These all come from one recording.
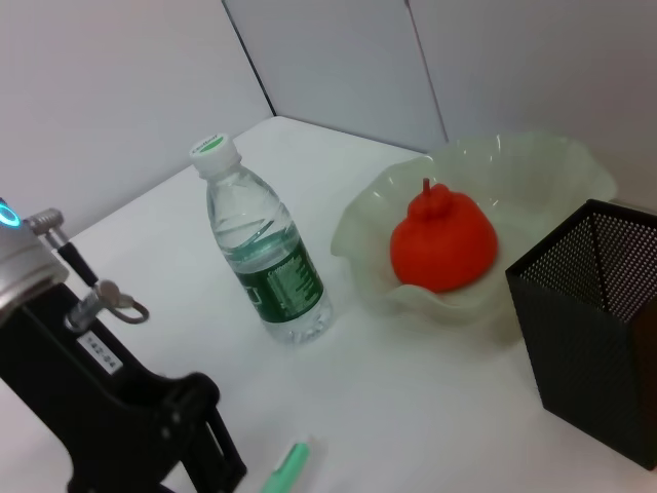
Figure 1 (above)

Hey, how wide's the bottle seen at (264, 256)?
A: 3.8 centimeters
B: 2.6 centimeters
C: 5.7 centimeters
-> C
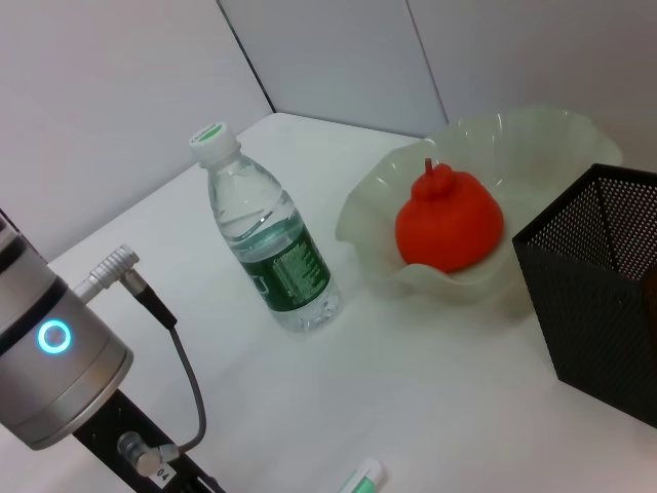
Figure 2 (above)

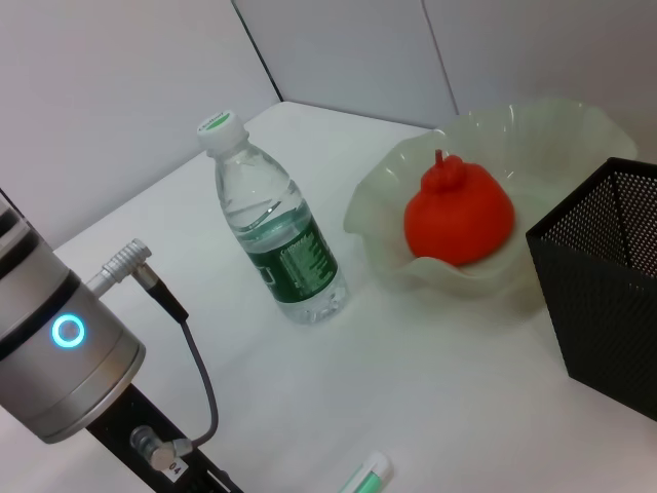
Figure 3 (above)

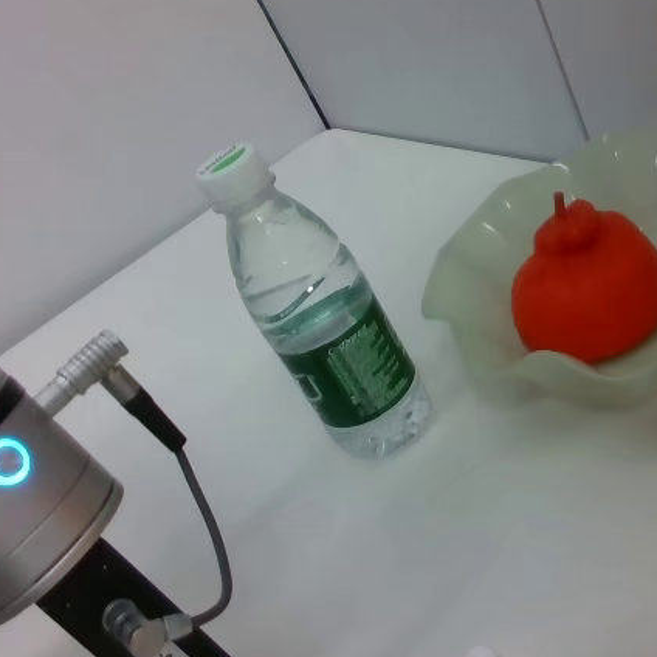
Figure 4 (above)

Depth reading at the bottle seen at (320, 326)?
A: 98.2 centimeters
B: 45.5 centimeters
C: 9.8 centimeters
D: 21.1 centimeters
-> B
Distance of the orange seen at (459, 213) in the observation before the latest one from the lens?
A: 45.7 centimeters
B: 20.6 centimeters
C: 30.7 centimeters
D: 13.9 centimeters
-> A
